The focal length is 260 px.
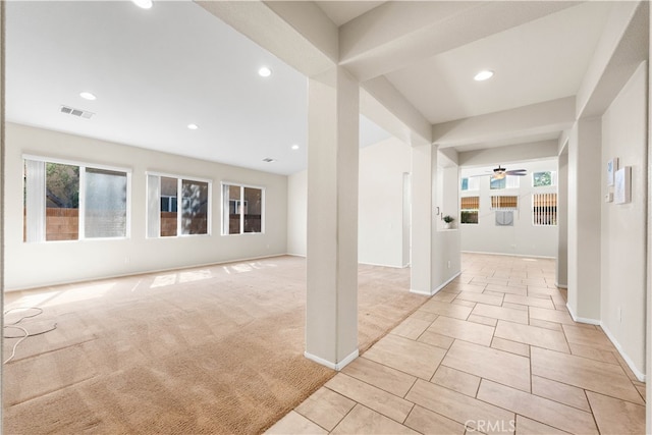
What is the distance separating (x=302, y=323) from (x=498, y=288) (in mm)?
3516

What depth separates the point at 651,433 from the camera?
46.0 inches

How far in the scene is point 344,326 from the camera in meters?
2.15

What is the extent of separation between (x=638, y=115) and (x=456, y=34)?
162 centimetres

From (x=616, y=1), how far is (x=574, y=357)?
2.69 m

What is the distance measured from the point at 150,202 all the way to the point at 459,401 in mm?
6336

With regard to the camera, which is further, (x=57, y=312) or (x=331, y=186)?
(x=57, y=312)

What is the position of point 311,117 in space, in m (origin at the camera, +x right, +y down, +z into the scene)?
(-0.13, -0.85, 2.21)

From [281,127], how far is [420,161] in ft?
8.84

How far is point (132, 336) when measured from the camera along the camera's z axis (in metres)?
2.66

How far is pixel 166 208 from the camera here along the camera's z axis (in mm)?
6047

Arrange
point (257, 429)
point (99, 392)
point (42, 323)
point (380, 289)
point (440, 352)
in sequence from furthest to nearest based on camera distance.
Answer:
point (380, 289)
point (42, 323)
point (440, 352)
point (99, 392)
point (257, 429)

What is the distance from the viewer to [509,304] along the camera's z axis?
3.64 m

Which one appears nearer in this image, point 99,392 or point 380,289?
point 99,392

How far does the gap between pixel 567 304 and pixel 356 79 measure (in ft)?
13.0

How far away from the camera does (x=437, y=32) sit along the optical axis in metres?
1.72

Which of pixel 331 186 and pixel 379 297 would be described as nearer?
pixel 331 186

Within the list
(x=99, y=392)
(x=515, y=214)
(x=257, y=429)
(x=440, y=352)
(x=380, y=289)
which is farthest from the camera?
(x=515, y=214)

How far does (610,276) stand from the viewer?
2586mm

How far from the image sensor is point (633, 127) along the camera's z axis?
2096mm

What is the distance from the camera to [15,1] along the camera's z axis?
2148mm

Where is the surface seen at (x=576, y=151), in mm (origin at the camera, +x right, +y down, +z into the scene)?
(2910, -771, 3031)

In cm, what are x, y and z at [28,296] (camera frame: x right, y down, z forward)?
(-452, 120, 395)
